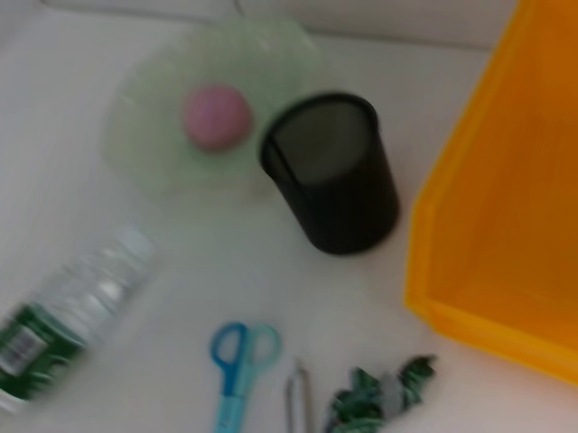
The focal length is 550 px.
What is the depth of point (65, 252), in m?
0.50
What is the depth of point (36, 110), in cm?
63.7
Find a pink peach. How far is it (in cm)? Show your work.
Location: (218, 116)
Edge pixels: (183, 125), (250, 110)
Span in pixels = √((250 - 183)² + (125 - 110)²) = 69 px
Physical span ≈ 6.3 cm
Depth = focal length × physical span / span in pixels = 550 × 6.3 / 69 = 50.2 cm
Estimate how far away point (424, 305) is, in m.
0.32
